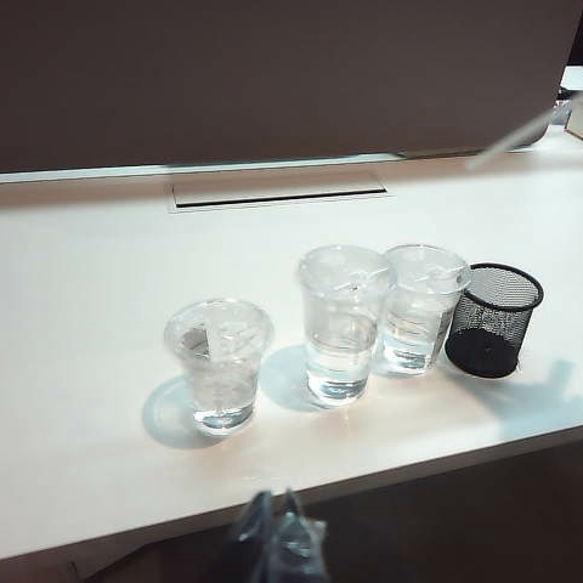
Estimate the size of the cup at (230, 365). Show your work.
Real span: about 12.1 cm
Edge pixels: (206, 300), (250, 417)
Span in pixels = sqrt((250 - 206)^2 + (417 - 300)^2) = 125 px
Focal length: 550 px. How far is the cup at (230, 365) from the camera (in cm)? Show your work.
Distance from the camera = focal length * real span / span in pixels = 550 * 12.1 / 125 = 53.2 cm
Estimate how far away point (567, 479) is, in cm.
138.1
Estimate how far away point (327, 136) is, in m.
1.06
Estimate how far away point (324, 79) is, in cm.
98.6
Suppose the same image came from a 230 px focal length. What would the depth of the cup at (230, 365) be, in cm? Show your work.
Distance from the camera = focal length * real span / span in pixels = 230 * 12.1 / 125 = 22.3 cm
